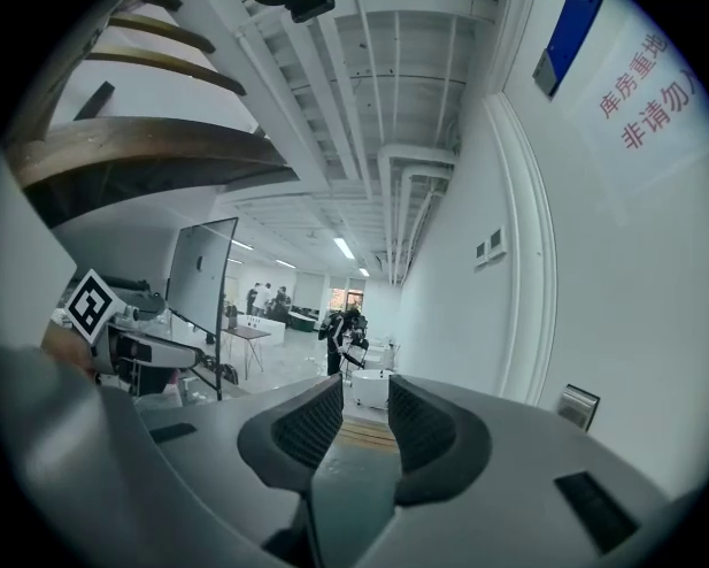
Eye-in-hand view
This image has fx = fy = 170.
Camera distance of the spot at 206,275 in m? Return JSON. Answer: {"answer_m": 1.18}
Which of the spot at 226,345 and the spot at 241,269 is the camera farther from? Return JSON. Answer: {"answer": "spot at 241,269"}
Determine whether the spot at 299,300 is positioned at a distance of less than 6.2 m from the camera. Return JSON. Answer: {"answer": true}
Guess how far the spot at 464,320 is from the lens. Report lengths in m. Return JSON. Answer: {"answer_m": 0.65}
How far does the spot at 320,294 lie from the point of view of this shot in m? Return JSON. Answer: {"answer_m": 4.80}
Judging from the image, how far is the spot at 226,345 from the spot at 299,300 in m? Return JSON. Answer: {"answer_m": 2.23}
